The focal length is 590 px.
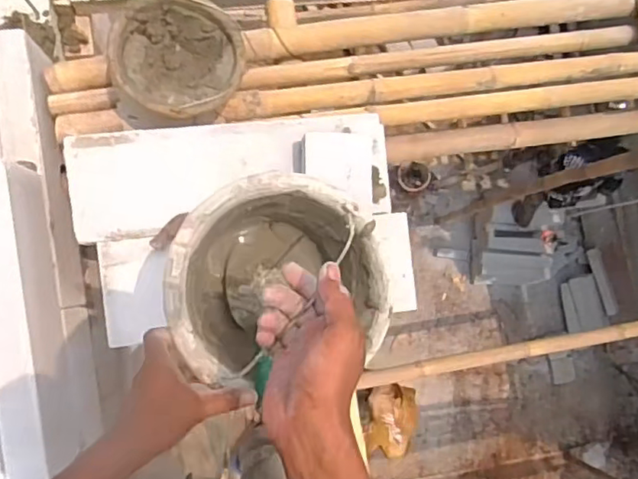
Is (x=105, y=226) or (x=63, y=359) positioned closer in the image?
(x=105, y=226)

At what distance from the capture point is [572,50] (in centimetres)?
150.0

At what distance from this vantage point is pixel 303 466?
400 millimetres

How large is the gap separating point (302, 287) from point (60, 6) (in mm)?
1364

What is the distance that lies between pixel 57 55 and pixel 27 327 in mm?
773

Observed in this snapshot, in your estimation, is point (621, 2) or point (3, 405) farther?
point (621, 2)

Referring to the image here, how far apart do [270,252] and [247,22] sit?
0.99m

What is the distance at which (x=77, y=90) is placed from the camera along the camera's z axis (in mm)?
1346

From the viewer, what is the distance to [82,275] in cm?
145.9

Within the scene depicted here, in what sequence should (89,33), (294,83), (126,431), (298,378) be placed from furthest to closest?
(89,33) > (294,83) > (126,431) > (298,378)

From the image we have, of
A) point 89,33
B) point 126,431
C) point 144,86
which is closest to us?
point 126,431

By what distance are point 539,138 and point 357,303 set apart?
1.14m

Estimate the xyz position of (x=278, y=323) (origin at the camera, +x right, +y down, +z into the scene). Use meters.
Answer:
(-0.033, 0.070, 0.487)

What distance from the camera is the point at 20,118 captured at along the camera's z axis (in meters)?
1.29

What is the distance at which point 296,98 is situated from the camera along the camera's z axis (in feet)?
4.63

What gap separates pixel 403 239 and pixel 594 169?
179.0 cm

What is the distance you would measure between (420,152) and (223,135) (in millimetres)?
671

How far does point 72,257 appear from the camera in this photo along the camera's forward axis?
140.6 centimetres

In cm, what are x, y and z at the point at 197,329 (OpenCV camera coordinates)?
(-13.1, 9.8, 63.7)

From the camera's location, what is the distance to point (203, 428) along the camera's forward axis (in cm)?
79.6

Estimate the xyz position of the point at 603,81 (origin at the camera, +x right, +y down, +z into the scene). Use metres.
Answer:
(0.735, -0.406, 1.508)

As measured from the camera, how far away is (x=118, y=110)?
1.35 metres

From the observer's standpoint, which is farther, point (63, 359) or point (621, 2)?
point (621, 2)
